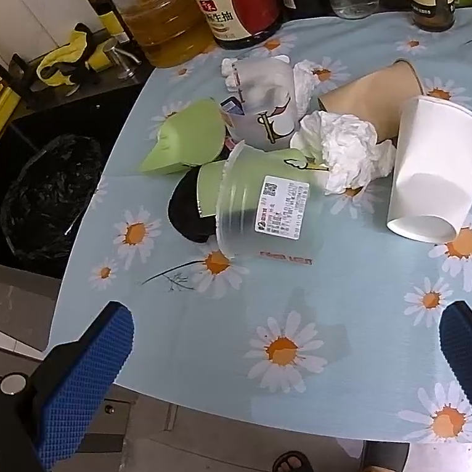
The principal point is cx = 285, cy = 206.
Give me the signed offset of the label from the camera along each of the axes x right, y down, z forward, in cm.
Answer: -0.8, 0.1, 24.8
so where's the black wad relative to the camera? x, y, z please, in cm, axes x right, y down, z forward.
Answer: -8.2, 0.3, 31.6
